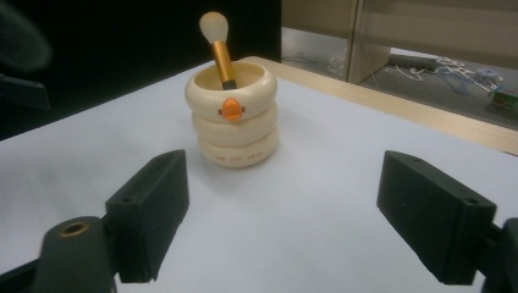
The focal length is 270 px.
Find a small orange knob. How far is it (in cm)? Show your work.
Position in the image: (230, 108)
Opposite edges: (223, 102), (239, 117)
Size in the image = sqrt((239 - 223)^2 + (117 - 102)^2) = 22 px
Physical size: about 2.1 cm
Depth = focal length * physical size / size in the image = 270 * 2.1 / 22 = 25.8 cm
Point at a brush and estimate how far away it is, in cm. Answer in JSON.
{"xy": [219, 49], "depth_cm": 30.7}
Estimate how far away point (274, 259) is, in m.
0.23
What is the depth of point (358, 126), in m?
0.37
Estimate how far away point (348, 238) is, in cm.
23.7
